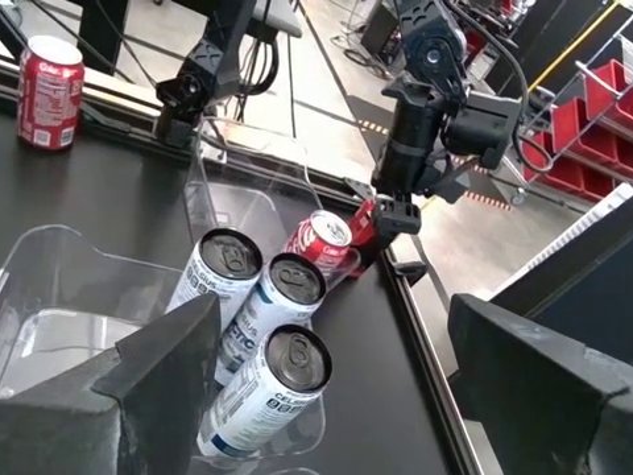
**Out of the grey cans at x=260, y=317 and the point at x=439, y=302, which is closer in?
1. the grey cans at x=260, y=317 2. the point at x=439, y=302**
1

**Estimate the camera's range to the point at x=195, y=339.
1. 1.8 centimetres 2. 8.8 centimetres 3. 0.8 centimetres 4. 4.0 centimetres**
2

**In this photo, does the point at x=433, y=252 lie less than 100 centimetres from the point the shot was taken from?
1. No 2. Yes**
1

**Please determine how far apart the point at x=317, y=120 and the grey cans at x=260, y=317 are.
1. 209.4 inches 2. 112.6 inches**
2

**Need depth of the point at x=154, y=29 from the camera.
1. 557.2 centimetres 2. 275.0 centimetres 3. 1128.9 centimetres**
2

